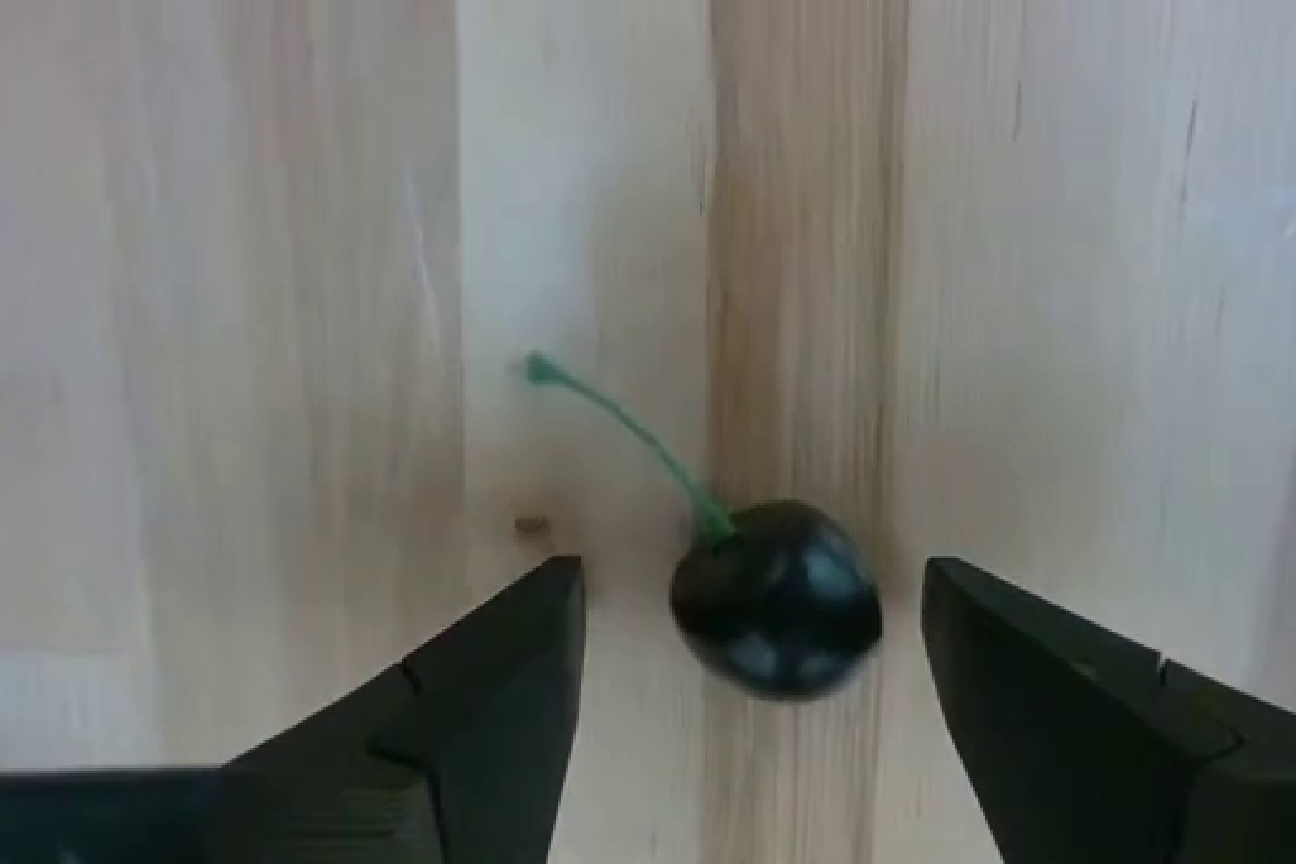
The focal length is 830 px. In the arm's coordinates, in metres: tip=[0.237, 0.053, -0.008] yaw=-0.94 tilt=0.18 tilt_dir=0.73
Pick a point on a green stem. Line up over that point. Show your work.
Green stem: at (655, 448)
Spot straight below the gripper: (776, 593)
Offset right in the image ~ -0.016 m
Offset up in the image ~ 0.019 m
Image right, in the arm's axes = (cos(yaw), sin(yaw)) = (cos(-0.94), sin(-0.94)) = (0.590, -0.808)
Image up, in the arm's axes = (-sin(yaw), cos(yaw)) = (0.808, 0.590)
Move = offset right * image right + offset up * image up = -0.016 * (0.590, -0.808) + 0.019 * (0.808, 0.590) = (0.006, 0.024) m
Target = tip + move = (0.237, 0.053) + (0.006, 0.024) = (0.243, 0.077) m
Distance to move = sqrt(0.006**2 + 0.024**2) = 0.025 m
Already lined up (within 0.02 m)? 0.025 >= 0.02, so no
